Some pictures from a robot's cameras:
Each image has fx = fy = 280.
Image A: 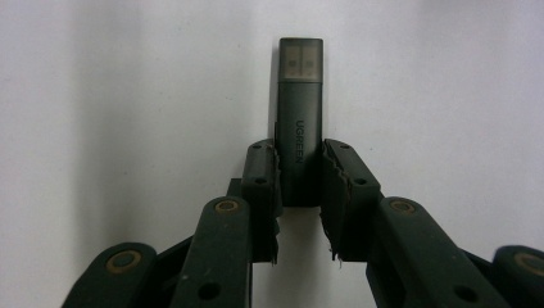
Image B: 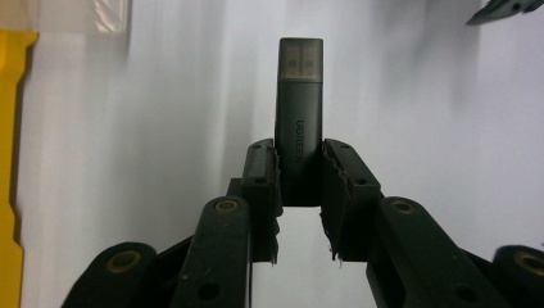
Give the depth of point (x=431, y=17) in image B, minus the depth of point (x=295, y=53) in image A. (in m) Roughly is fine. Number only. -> 0.10
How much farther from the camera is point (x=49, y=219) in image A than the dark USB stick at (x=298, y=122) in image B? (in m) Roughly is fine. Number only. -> 0.02
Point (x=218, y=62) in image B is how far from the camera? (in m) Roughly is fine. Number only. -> 0.19
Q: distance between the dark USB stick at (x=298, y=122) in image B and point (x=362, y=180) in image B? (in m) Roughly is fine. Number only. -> 0.03
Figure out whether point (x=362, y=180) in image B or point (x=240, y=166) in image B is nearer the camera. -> point (x=362, y=180) in image B
